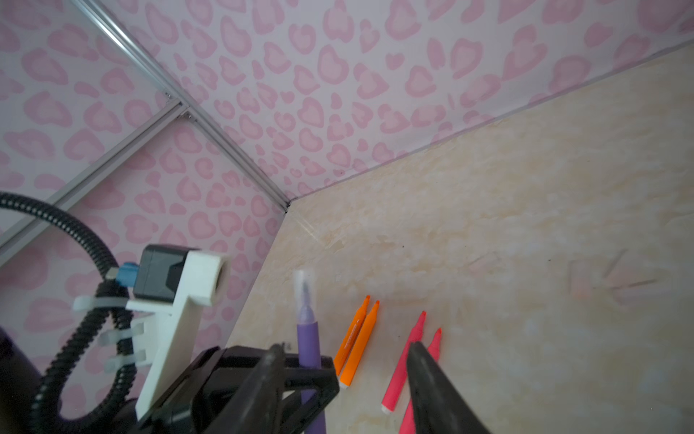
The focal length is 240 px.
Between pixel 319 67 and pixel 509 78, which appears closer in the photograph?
pixel 509 78

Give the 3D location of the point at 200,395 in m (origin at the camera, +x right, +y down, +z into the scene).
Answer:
(-0.084, 0.096, 0.140)

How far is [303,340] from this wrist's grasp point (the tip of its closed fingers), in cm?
8.1

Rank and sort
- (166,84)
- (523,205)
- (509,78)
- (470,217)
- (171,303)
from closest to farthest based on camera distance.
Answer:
(171,303)
(523,205)
(470,217)
(509,78)
(166,84)

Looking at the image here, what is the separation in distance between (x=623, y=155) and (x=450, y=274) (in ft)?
0.857

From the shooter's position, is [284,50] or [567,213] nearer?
[567,213]

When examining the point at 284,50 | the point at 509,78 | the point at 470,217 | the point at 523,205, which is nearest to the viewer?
the point at 523,205

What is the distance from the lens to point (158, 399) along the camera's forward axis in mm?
140

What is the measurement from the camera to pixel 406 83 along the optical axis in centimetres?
51.6

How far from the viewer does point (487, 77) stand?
1.559 feet

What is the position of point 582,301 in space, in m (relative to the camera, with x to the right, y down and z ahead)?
(0.248, 0.081, 0.254)

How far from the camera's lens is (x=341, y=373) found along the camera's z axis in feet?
1.171

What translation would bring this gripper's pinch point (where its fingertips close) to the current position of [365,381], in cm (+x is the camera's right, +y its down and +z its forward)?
(2.9, 15.9, 23.8)

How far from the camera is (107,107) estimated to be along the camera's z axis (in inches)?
21.33

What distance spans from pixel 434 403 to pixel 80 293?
2.173 feet

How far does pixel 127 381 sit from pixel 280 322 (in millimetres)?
366

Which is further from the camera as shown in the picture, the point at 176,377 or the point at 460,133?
the point at 460,133

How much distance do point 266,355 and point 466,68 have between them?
56.5cm

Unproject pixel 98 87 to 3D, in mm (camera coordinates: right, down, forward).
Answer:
(-545, -271, 537)

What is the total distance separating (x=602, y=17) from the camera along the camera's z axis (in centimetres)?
38.2

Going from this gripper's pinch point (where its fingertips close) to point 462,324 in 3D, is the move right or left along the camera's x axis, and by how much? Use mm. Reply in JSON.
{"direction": "right", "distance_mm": 148}

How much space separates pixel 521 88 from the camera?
47.3cm

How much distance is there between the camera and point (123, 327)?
14.8 cm

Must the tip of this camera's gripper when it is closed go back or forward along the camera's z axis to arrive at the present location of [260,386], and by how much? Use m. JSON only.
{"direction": "back", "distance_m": 0.023}

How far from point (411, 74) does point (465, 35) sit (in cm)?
10.7

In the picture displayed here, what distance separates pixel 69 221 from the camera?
0.161m

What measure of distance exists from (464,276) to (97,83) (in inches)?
32.31
